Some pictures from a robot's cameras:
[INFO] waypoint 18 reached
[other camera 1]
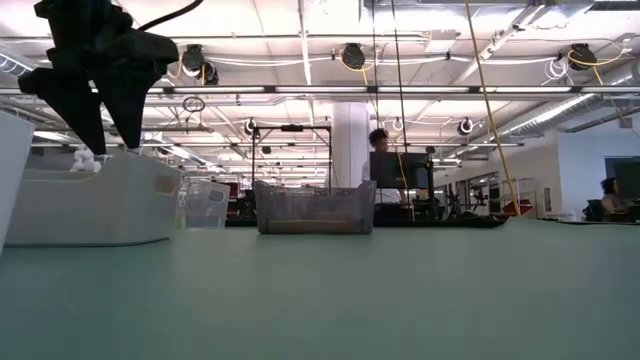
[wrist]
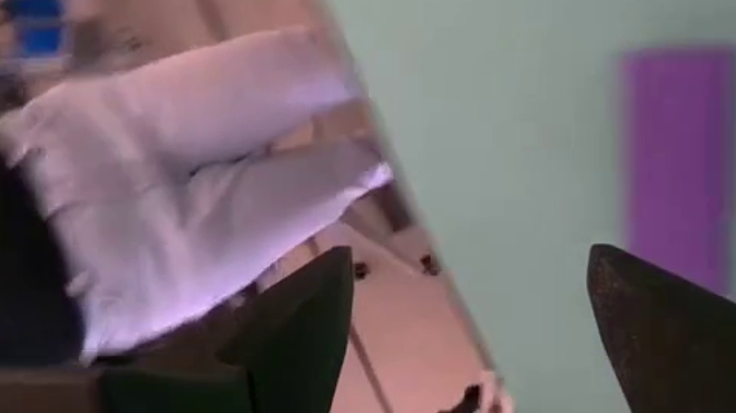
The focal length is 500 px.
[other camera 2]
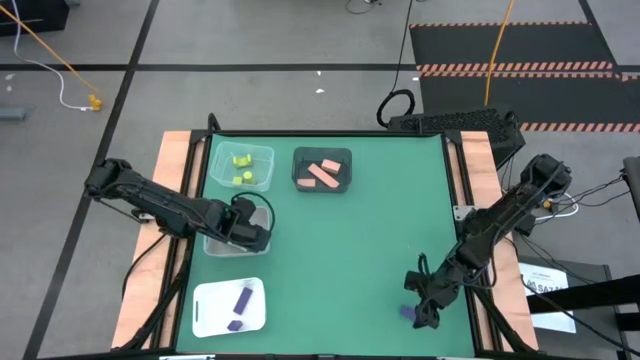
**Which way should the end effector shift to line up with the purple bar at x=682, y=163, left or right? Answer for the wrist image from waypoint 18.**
right

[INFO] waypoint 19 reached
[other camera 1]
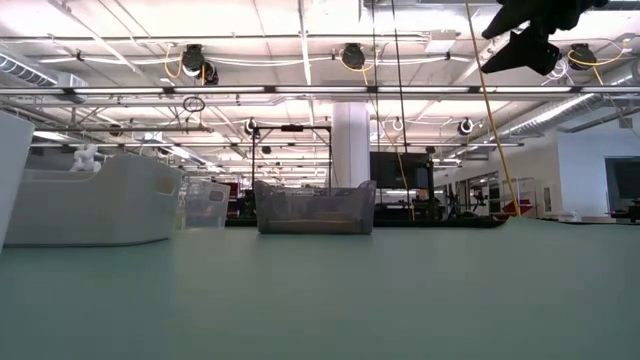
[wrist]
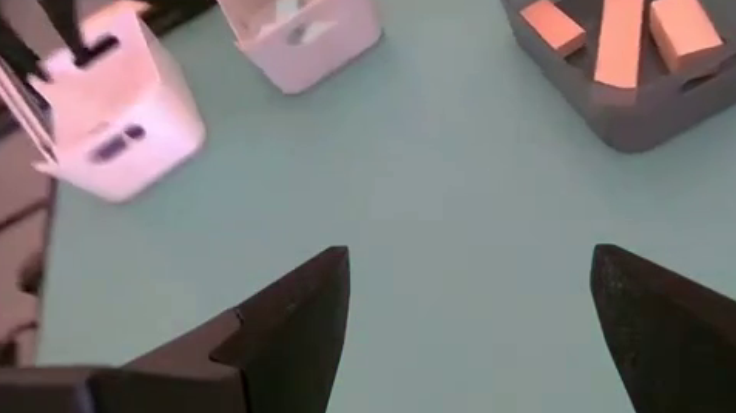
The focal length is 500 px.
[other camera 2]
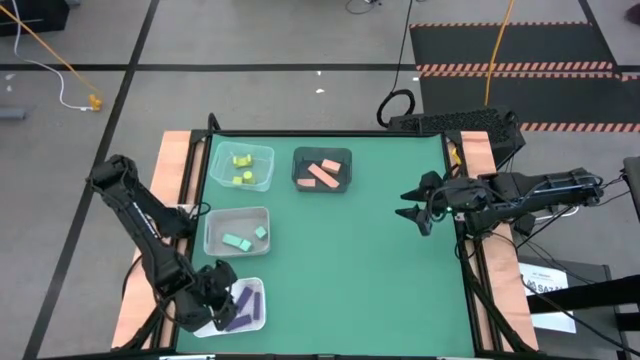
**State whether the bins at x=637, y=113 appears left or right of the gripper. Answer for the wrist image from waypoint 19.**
right

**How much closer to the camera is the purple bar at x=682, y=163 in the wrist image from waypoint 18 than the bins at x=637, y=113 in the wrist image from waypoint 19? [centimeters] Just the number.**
17.1

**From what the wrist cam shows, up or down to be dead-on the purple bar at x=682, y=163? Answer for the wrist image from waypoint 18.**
up

